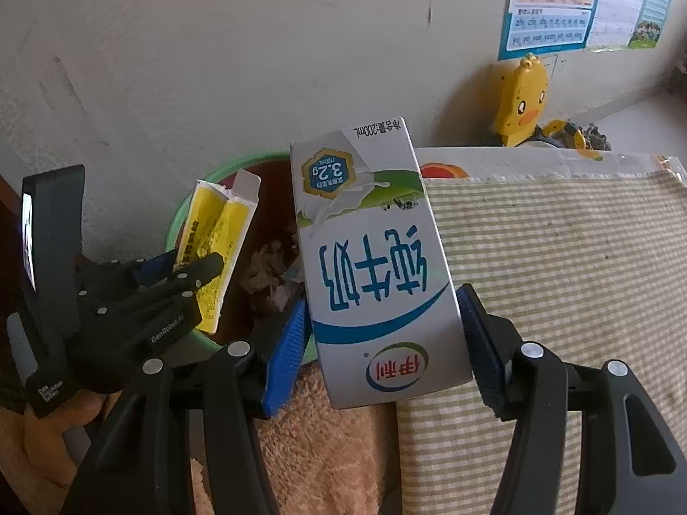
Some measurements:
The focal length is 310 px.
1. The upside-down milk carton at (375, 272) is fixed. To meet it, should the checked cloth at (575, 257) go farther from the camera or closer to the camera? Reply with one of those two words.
closer
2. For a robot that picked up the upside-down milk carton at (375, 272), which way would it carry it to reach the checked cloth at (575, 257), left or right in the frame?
right
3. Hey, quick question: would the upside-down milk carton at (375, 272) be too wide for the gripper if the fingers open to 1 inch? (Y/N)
Y
